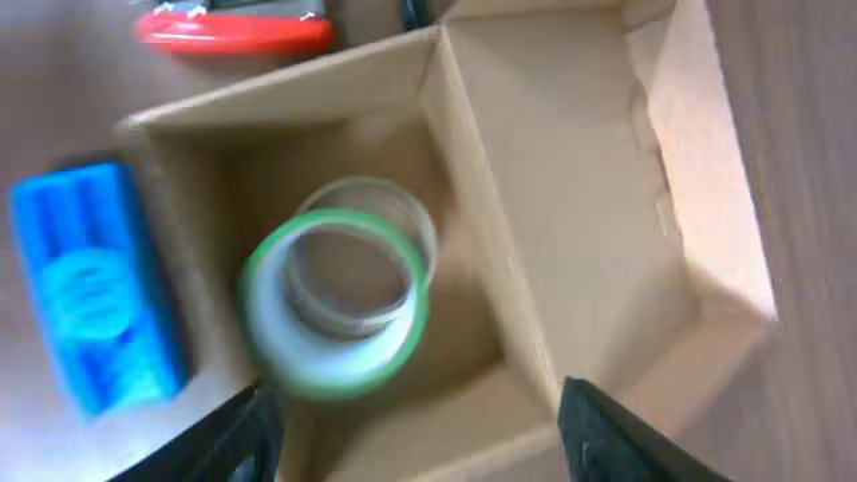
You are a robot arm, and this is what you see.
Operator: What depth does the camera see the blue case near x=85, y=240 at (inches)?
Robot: Around 10 in.
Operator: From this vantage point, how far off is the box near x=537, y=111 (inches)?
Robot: Around 9 in.
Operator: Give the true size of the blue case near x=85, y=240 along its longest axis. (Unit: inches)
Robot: Around 6 in.
